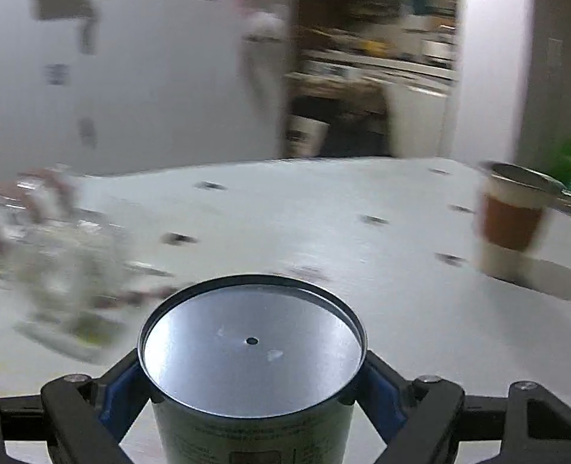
Seen from the camera, the green cup at <252, 391> lies at a depth of 4.4 inches.
Of the point at <469, 8> and the point at <282, 100>, the lower depth value goes to the point at <282, 100>.
Of the point at <112, 185> and the point at <526, 123>, the more distant from the viewpoint is the point at <526, 123>.
Looking at the point at <547, 44> and the point at <536, 407>, the one further back is the point at <547, 44>.
The estimated distance from the point at <112, 185> to the point at <526, 123> is 69.4 inches.
The z-distance from the camera to the point at <323, 369> is 4.7 inches.
The straight-line distance between the point at <547, 44> and the green cup at <252, 391> is 81.7 inches.
Between the point at <536, 407> and the point at <323, 369>, the distance is 2.3 inches.
